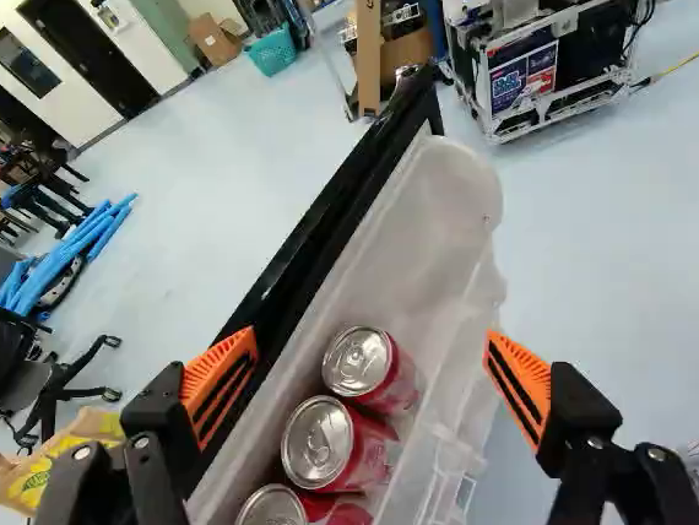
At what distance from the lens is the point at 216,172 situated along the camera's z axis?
2.624 m

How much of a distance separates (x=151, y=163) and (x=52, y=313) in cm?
201.1

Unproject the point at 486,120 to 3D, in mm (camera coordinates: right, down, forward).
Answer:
(583, -602, 1234)

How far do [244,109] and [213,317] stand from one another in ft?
9.050

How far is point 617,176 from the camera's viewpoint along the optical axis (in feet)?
3.297

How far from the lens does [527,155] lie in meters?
1.240

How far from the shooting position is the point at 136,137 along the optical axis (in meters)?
4.914

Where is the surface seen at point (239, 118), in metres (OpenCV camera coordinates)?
(-1.165, -1.536, 3.257)

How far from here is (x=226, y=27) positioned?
17.596ft

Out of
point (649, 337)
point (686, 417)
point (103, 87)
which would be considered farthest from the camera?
point (103, 87)

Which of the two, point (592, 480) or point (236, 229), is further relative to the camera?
point (236, 229)

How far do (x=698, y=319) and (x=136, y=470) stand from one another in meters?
1.137

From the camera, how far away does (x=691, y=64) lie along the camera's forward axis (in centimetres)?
113.8

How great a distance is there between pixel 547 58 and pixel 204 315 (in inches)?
72.69

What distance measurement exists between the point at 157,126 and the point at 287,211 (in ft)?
14.032

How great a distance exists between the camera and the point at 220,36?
5101mm

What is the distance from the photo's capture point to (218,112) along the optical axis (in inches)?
147.31

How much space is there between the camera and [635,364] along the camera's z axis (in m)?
0.687

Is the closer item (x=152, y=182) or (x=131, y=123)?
(x=152, y=182)

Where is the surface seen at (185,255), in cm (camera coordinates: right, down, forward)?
(-106.5, -4.1, 198.1)

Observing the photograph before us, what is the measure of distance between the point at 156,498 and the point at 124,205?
362.3 cm

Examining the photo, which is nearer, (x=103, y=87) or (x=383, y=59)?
(x=383, y=59)

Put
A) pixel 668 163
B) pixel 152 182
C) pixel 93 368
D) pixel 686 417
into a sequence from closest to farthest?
pixel 686 417 → pixel 668 163 → pixel 93 368 → pixel 152 182
